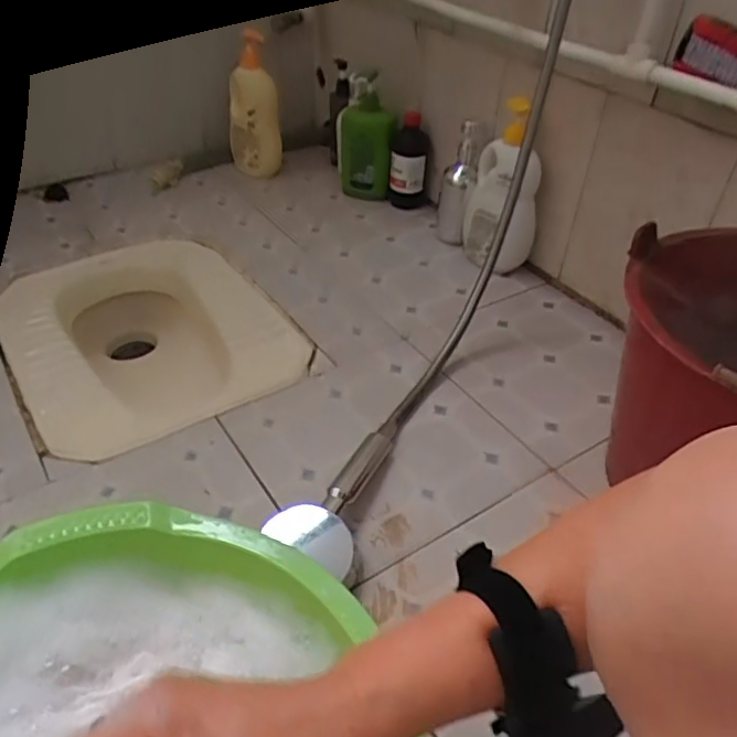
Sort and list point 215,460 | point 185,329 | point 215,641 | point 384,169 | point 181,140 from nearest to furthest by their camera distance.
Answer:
point 215,641
point 215,460
point 185,329
point 384,169
point 181,140

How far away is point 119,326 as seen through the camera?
1.092m

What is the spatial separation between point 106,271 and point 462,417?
64.2cm

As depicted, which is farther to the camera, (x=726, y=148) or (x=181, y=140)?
(x=181, y=140)

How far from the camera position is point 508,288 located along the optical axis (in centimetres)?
102.5

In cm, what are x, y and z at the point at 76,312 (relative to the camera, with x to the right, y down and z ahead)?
(-47.7, -9.1, 103.5)

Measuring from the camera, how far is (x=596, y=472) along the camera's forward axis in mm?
750

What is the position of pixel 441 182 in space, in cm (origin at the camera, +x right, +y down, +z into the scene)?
(13.0, -33.0, 112.5)

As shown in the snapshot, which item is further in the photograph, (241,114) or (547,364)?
(241,114)

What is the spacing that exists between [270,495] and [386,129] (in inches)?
26.11

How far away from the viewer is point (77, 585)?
1.470 ft

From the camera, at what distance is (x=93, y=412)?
0.804 metres

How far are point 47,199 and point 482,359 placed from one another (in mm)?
906

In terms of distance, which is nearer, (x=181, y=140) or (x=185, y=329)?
(x=185, y=329)

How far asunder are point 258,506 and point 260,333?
0.311 m

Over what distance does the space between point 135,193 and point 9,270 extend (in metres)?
0.283

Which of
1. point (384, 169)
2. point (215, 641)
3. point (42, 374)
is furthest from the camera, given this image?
point (384, 169)

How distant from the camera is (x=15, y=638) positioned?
1.394ft

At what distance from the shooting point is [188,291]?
107.9 cm

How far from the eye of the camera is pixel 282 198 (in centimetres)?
127.4

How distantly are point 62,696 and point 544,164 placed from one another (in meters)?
0.955

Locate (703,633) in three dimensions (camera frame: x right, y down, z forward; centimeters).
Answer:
(9.4, 7.4, 17.7)

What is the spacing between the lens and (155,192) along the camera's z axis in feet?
4.028
